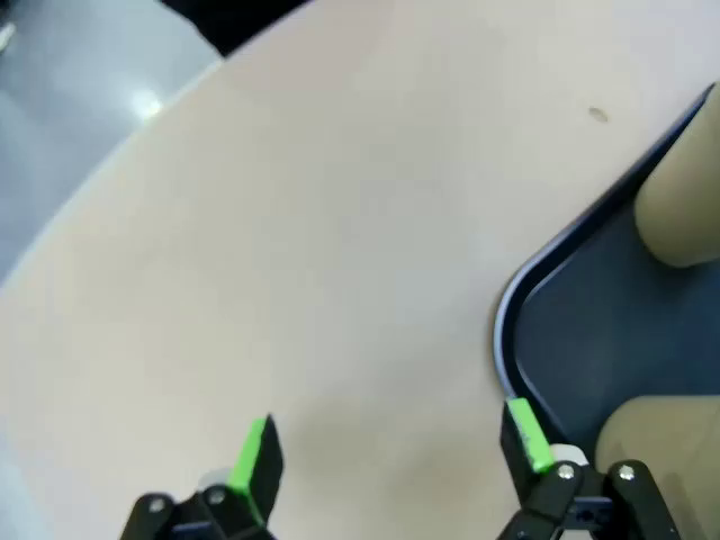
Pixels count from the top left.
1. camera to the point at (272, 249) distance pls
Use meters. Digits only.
0.267
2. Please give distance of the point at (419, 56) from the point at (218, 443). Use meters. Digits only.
0.310
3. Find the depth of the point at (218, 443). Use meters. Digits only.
0.250
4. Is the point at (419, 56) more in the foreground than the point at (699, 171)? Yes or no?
No
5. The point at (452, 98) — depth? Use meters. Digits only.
0.262
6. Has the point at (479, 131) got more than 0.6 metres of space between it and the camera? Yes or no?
No
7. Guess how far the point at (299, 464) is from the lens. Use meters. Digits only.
0.238
